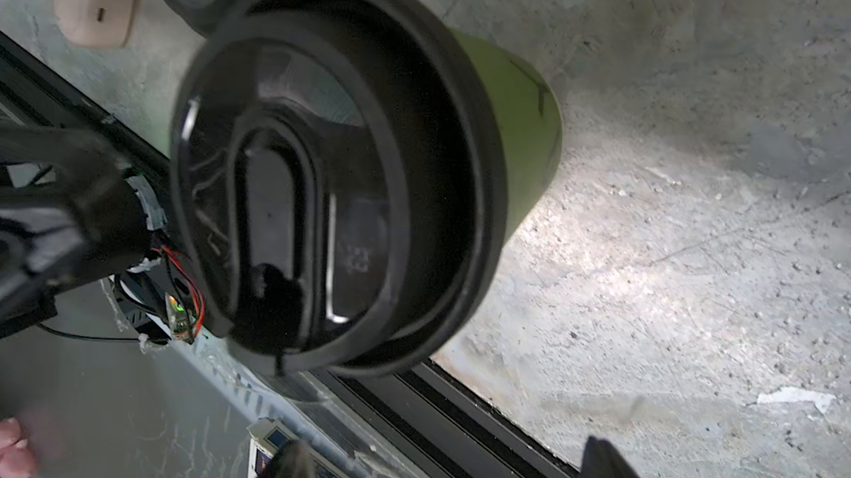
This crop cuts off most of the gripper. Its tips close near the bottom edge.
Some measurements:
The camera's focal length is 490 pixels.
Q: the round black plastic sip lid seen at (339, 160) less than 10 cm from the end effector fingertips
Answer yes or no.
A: Yes
